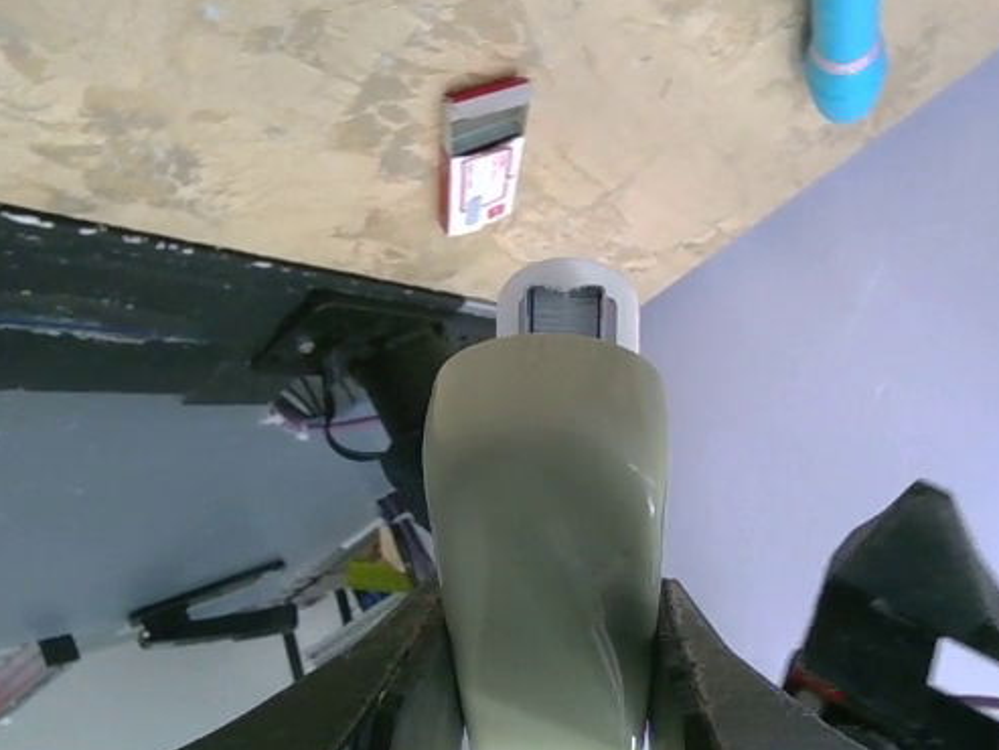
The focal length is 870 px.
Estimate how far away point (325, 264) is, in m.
0.462
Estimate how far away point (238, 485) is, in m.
0.663
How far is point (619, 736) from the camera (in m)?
0.119
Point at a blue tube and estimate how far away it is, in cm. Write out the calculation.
Position in the image: (852, 21)
Opposite edges: (811, 34), (880, 34)
Size in pixels = 880 - 811 = 69 px
Actual size ~ 3.6 cm
Distance from the camera = focal length * actual size / size in pixels = 870 * 3.6 / 69 = 45.4 cm
